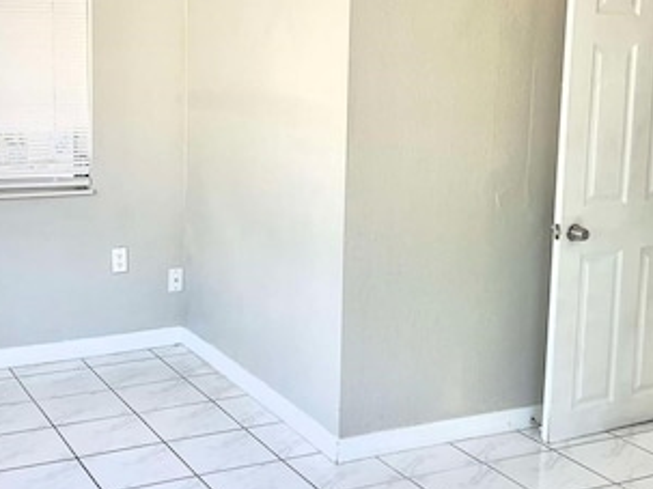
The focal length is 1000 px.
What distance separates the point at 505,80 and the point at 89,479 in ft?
6.65

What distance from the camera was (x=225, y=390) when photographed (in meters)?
4.31

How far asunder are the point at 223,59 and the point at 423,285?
138cm

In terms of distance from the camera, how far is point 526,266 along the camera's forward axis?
3886mm

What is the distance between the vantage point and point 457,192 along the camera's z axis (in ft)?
12.0

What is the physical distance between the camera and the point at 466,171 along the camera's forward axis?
367 centimetres

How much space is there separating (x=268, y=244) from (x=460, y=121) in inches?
37.4

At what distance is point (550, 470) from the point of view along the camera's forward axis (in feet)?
11.9

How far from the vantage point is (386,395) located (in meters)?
3.70

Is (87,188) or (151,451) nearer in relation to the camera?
(151,451)

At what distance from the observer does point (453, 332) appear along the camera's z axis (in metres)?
3.78

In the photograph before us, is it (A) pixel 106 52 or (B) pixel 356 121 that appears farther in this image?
(A) pixel 106 52

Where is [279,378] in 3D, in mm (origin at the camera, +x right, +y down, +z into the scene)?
(-188, 525, 4037)

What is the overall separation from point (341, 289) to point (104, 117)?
162cm

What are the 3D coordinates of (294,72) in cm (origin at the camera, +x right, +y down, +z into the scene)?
(-12, -65, 372)

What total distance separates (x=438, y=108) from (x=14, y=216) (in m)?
2.01

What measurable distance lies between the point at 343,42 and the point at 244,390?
1.65m

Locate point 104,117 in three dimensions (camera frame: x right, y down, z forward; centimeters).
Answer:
(-101, -58, 452)

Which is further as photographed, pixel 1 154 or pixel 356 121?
pixel 1 154

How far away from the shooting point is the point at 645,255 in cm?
386

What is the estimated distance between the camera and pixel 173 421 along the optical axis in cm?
398
